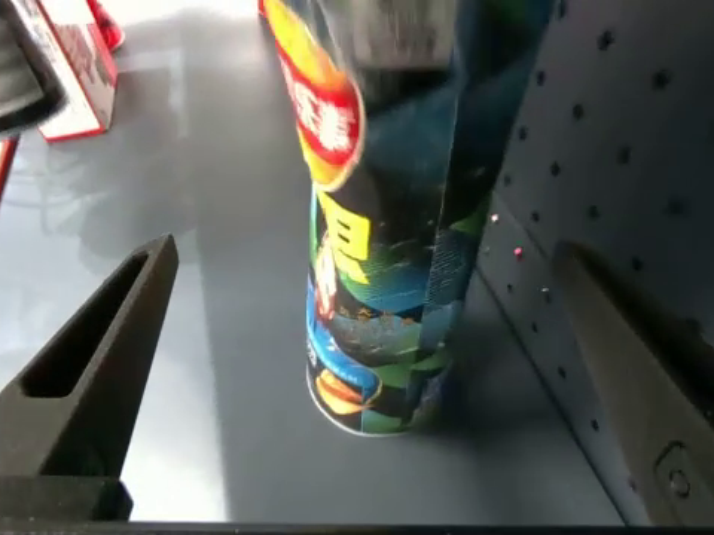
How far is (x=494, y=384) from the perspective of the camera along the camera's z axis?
241 mm

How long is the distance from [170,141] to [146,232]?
102mm

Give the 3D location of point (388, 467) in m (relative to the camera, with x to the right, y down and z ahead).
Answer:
(0.014, 0.088, 0.216)

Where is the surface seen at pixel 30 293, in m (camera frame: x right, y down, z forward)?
(-0.197, 0.016, 0.283)

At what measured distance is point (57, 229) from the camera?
0.318m

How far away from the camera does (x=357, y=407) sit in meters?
0.192

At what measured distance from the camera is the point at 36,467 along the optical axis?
6.1 centimetres

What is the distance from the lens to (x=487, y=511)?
20.3 cm

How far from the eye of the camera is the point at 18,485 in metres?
0.059

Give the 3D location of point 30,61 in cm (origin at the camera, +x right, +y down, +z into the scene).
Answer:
(-15.5, -9.8, 22.3)

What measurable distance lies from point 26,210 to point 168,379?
0.188 m

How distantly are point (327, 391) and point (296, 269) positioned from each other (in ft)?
0.366

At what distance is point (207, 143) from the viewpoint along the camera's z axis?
37.7cm

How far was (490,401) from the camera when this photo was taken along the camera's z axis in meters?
0.235

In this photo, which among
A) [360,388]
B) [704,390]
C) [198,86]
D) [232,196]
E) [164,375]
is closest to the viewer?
[704,390]

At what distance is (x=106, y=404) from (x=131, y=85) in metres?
0.441

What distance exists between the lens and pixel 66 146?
1.240ft

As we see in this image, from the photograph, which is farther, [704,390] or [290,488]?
[290,488]

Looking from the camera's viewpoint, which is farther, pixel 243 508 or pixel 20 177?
pixel 20 177

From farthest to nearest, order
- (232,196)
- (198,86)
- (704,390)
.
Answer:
(198,86), (232,196), (704,390)

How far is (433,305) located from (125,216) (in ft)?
0.854

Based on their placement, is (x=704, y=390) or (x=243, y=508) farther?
(x=243, y=508)

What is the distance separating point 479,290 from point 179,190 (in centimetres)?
21.5
